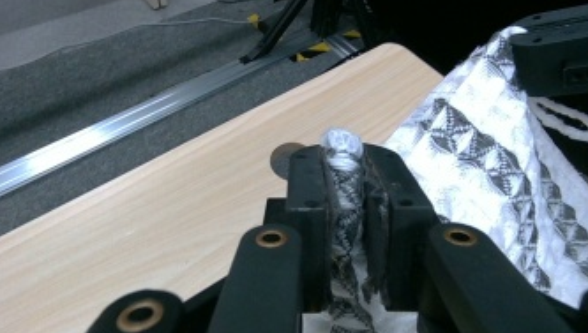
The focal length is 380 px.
3D dist the bunched cloth at (346,194) to the spot at pixel (329,48): 146.0 cm.
the spot at pixel (168,117) distance to camera: 123.7 cm.
farther of the bunched cloth at (346,194) and the spot at pixel (83,256): The spot at pixel (83,256).
distance the spot at pixel (90,34) to the spot at pixel (463,140): 158.5 cm.
straight-line distance the spot at pixel (316,127) to the spot at pixel (173,120): 90.1 cm.
